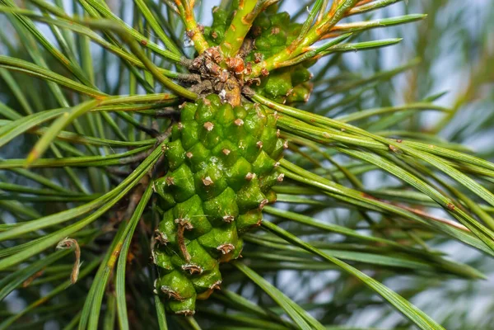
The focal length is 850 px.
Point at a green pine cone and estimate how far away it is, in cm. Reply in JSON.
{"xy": [211, 195], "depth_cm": 16.8}
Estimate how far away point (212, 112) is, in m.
0.166
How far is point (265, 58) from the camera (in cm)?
18.0
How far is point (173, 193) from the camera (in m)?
0.172
